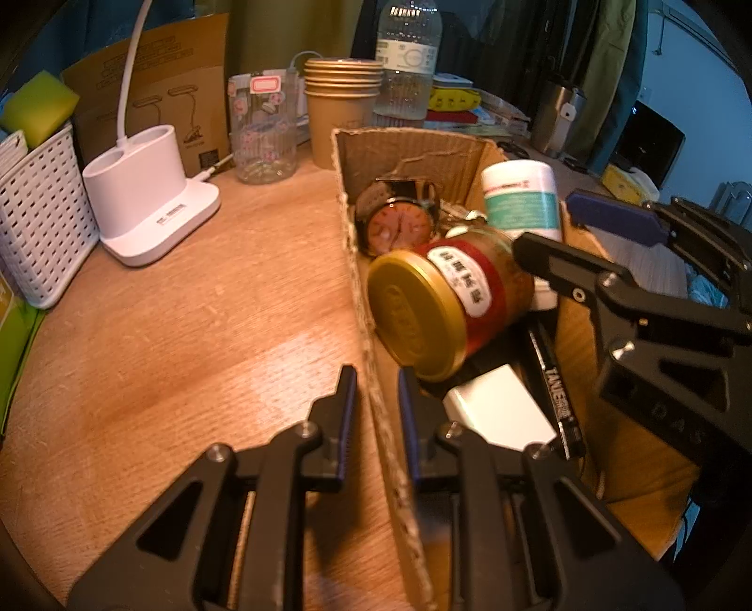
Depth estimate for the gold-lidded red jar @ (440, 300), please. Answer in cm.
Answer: That's 9.7cm.
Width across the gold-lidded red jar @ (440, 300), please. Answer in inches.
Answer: Approximately 1.8in.
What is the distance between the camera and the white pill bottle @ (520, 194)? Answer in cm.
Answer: Looks like 12.2cm.
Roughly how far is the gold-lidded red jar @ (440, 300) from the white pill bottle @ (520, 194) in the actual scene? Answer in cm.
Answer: It comes to 7.7cm.
